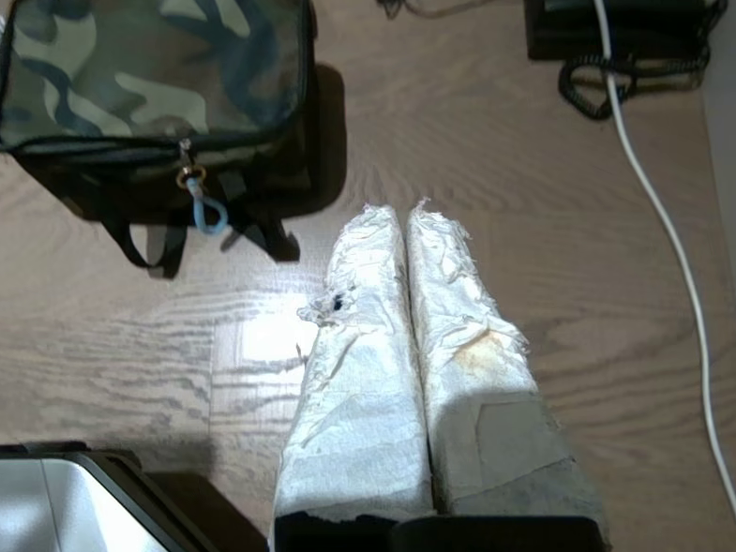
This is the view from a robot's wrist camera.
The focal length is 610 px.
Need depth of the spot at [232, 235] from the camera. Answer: About 73.1 centimeters.
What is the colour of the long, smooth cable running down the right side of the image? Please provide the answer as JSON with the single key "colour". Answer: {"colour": "white"}
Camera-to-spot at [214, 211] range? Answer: About 67.9 centimeters.
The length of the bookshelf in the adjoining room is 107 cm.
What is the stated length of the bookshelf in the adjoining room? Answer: The stated length of the bookshelf is 107 cm.
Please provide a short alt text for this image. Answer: White-wrapped gripper fingers over a wood-grain floor beside a camouflage bag and a white cable.
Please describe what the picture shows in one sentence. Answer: The picture shows two gripper fingers wrapped in worn, frayed white material above a wood-grain floor, with a camouflage-patterned bag at the upper left, a silver and black object at the lower left, and a white cable and a black object with a coiled cord on the right.
